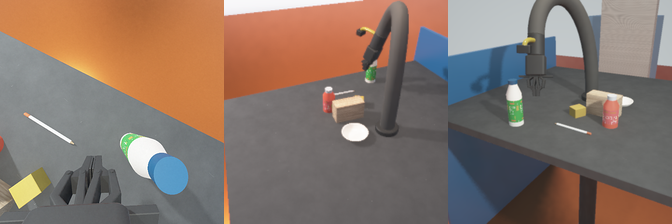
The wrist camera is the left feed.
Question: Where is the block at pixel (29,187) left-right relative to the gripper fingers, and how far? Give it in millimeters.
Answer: 130 millimeters to the left to line up with the block at pixel (29,187).

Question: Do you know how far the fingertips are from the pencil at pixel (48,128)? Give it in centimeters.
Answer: Something like 15.8 centimeters.

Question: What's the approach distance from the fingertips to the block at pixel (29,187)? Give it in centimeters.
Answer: 3.9 centimeters more.

